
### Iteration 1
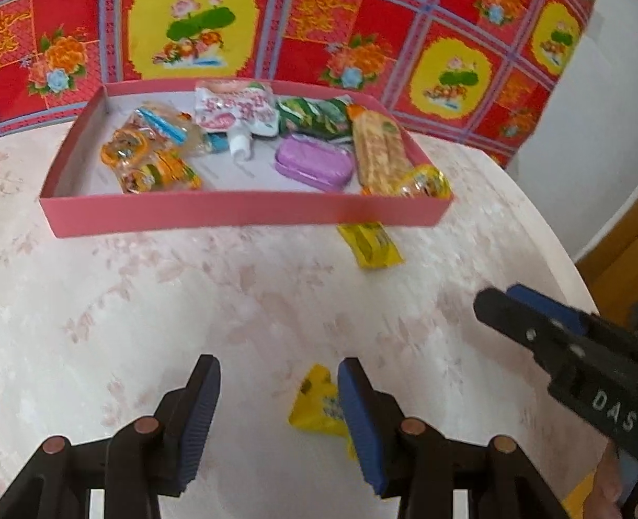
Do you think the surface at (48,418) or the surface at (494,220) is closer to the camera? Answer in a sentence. Between the surface at (48,418) and the surface at (494,220), the one closer to the camera is the surface at (48,418).
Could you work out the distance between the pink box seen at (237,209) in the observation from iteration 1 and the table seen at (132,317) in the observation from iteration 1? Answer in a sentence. From the pink box seen at (237,209) in the observation from iteration 1 to the table seen at (132,317) in the observation from iteration 1 it is 8.3 cm.

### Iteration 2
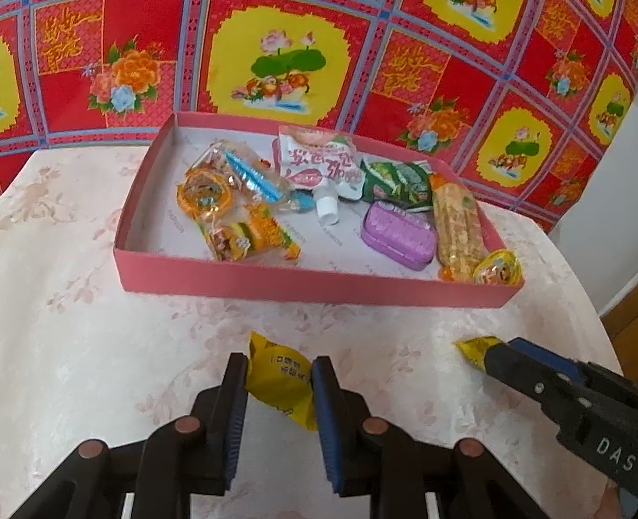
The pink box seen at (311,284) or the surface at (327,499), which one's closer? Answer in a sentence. Looking at the surface at (327,499) and the pink box seen at (311,284), the camera sits closer to the surface at (327,499).
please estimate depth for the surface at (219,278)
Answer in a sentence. In camera coordinates, the surface at (219,278) has a depth of 15.2 cm.
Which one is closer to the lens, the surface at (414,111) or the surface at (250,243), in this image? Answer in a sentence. Looking at the surface at (414,111) and the surface at (250,243), the camera sits closer to the surface at (250,243).

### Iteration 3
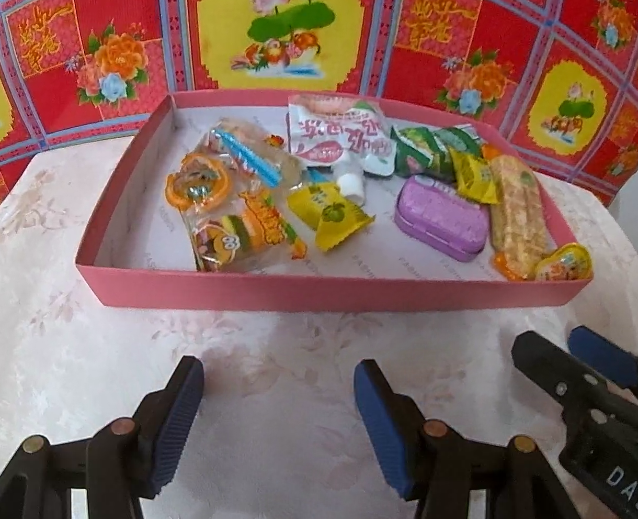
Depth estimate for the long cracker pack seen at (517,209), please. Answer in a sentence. From the viewpoint of this photo, the long cracker pack seen at (517,209) is 17.4 cm away.
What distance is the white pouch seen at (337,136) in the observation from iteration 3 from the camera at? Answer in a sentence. The distance between the lens and the white pouch seen at (337,136) in the observation from iteration 3 is 18.8 cm.

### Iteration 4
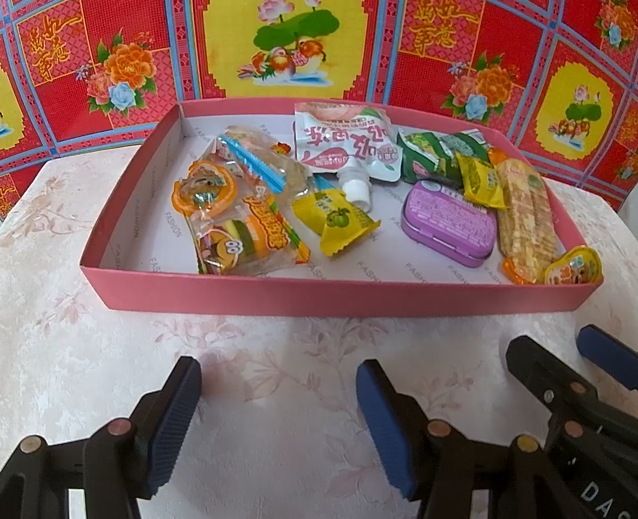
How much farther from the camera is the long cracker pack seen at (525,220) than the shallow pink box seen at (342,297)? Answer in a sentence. Along the depth axis, the long cracker pack seen at (525,220) lies beyond the shallow pink box seen at (342,297) by 4.2 cm.
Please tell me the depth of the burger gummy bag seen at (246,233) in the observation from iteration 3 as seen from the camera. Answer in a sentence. From where the picture was taken, the burger gummy bag seen at (246,233) in the observation from iteration 3 is about 13.6 cm away.
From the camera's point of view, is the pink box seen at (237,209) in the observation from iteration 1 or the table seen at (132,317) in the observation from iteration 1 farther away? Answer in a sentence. Checking the table seen at (132,317) in the observation from iteration 1 against the pink box seen at (237,209) in the observation from iteration 1, the farther from the camera turns out to be the pink box.
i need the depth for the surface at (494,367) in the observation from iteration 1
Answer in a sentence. The camera sees the surface at (494,367) in the observation from iteration 1 at a depth of 18.3 cm.
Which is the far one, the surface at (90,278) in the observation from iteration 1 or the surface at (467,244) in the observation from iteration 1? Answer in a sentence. Between the surface at (90,278) in the observation from iteration 1 and the surface at (467,244) in the observation from iteration 1, the one lying at greater depth is the surface at (467,244) in the observation from iteration 1.
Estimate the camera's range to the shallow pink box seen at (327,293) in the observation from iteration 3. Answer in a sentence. The shallow pink box seen at (327,293) in the observation from iteration 3 lies at roughly 12.6 cm from the camera.
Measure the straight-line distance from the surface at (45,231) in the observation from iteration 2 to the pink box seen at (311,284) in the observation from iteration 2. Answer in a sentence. The actual distance between the surface at (45,231) in the observation from iteration 2 and the pink box seen at (311,284) in the observation from iteration 2 is close to 17.7 cm.
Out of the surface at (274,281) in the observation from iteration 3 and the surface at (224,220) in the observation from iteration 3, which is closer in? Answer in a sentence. Depth-wise, of the surface at (274,281) in the observation from iteration 3 and the surface at (224,220) in the observation from iteration 3, the nearer is the surface at (274,281) in the observation from iteration 3.
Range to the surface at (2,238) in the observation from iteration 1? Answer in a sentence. The surface at (2,238) in the observation from iteration 1 appears at a camera distance of 13.2 cm.
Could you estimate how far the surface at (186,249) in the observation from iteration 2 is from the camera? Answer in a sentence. The surface at (186,249) in the observation from iteration 2 lies at roughly 17.9 cm from the camera.
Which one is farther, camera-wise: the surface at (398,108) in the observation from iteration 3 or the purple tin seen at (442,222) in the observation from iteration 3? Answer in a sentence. In terms of distance to the camera, between the surface at (398,108) in the observation from iteration 3 and the purple tin seen at (442,222) in the observation from iteration 3 the larger belongs to the surface at (398,108) in the observation from iteration 3.
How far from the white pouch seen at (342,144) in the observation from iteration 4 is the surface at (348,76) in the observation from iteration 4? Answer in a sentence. The distance separating the surface at (348,76) in the observation from iteration 4 and the white pouch seen at (342,144) in the observation from iteration 4 is roughly 7.3 cm.
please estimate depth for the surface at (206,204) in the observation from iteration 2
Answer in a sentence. Relative to the camera, the surface at (206,204) in the observation from iteration 2 sits at a depth of 18.9 cm.
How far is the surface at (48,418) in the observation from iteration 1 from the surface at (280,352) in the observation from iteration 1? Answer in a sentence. The direct distance between the surface at (48,418) in the observation from iteration 1 and the surface at (280,352) in the observation from iteration 1 works out to 11.9 cm.
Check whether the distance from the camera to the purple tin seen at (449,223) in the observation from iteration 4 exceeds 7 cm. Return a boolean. true
